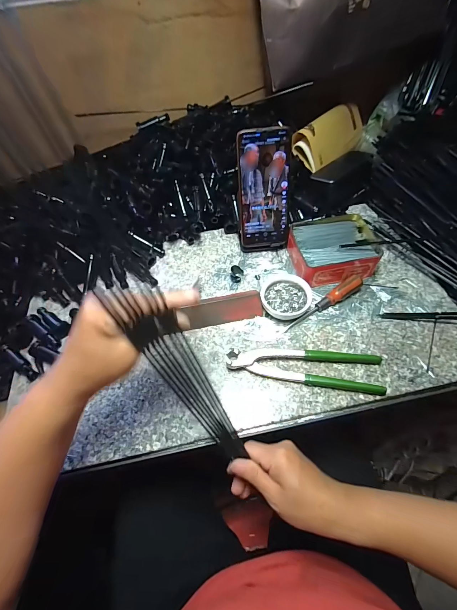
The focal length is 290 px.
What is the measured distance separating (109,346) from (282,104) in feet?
2.06

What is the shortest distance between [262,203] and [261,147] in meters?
0.08

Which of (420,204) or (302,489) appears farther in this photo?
(420,204)

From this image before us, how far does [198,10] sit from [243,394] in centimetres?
61.6

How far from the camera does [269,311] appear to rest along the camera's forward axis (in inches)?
16.51

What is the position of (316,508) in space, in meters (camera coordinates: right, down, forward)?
(0.083, 0.192, 0.267)

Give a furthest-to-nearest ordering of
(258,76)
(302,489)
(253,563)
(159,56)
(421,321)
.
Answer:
1. (258,76)
2. (159,56)
3. (421,321)
4. (253,563)
5. (302,489)

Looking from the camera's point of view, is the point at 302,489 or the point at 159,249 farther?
the point at 159,249

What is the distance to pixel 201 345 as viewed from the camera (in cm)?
40.7

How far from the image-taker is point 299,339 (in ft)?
1.33

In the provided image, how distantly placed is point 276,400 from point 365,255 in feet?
0.85

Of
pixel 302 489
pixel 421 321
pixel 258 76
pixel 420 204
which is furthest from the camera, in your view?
pixel 258 76

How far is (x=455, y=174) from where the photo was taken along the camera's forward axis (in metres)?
0.45

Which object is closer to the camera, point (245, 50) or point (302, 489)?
point (302, 489)

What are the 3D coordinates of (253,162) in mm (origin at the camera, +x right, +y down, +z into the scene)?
(36, -208, 420)

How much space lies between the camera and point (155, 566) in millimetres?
405

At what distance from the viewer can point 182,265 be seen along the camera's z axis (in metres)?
0.50

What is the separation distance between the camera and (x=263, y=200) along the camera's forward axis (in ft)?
1.48

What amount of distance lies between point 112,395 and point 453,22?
840mm

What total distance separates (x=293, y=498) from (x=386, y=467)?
0.70 m

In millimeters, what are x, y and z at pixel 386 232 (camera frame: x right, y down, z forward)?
(284, -130, 514)

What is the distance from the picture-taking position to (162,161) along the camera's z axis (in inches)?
21.70

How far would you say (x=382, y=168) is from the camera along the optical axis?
0.54 m
